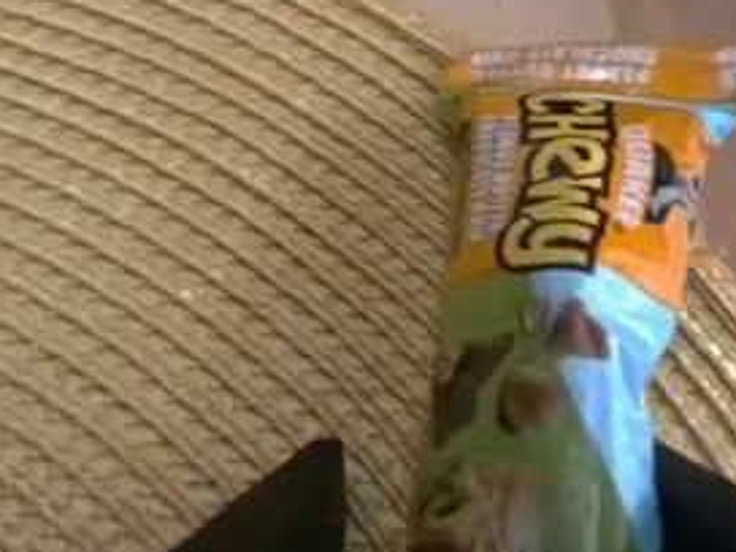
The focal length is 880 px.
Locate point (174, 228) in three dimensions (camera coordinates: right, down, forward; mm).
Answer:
(-27, -6, 124)

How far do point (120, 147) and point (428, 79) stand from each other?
48 millimetres

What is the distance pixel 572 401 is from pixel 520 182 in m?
0.029

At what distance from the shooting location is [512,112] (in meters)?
0.112

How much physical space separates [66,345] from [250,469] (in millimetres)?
29

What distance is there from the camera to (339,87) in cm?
13.6

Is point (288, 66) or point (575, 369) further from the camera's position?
point (288, 66)

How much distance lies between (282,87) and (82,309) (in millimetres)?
45

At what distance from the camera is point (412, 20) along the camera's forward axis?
0.144m

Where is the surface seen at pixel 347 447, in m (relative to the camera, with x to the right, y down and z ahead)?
(-0.002, 0.022, 0.112)

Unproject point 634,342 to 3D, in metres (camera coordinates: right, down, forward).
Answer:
(0.028, 0.007, 0.092)

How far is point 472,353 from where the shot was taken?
94 mm

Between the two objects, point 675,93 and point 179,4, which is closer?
point 675,93

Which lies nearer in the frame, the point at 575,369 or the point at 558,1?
the point at 575,369

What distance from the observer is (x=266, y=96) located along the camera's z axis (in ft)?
0.443

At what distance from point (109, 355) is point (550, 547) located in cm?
6.3

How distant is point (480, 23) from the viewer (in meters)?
0.148

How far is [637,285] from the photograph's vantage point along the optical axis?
3.74 inches

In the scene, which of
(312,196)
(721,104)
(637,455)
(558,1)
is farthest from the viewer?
(558,1)

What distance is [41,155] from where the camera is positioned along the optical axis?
5.00 inches

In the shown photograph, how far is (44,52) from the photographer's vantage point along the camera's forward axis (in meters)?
0.134

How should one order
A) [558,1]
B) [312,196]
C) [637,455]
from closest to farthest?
[637,455] → [312,196] → [558,1]
